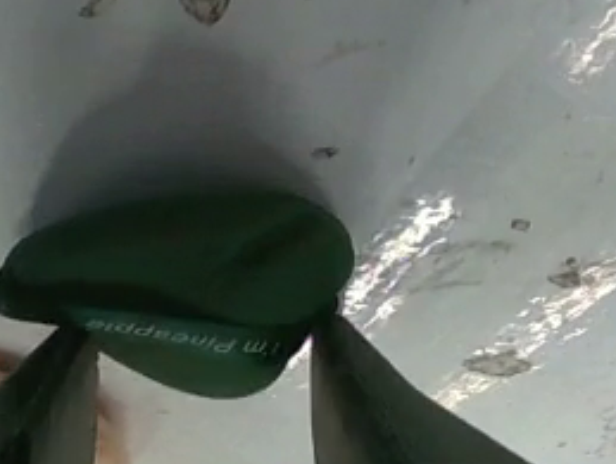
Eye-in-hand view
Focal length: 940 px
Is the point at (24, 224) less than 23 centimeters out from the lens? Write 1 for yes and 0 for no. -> 1
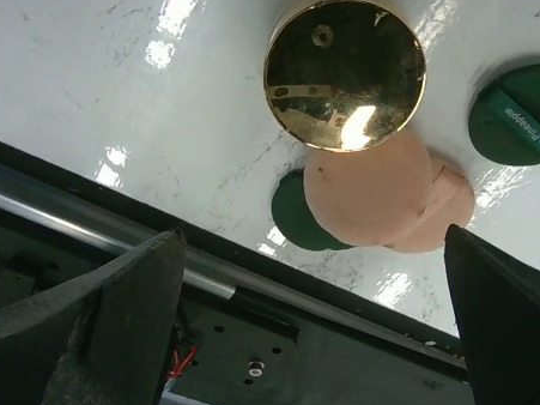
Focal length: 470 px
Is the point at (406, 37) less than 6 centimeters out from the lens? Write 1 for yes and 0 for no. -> 0
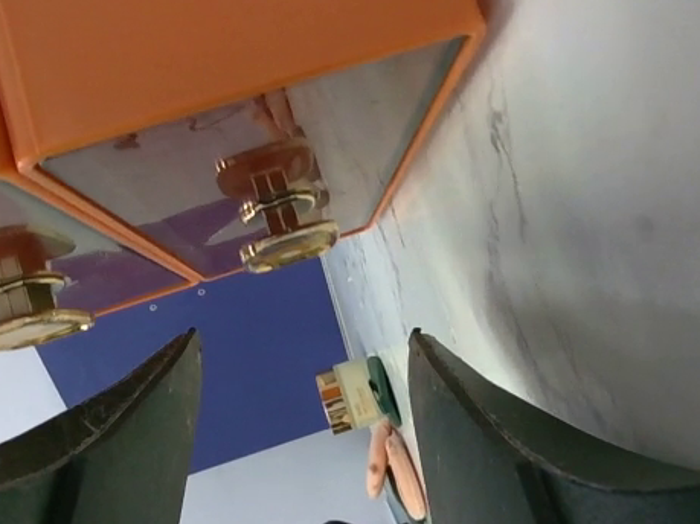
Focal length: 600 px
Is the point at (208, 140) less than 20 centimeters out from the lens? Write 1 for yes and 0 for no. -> 1
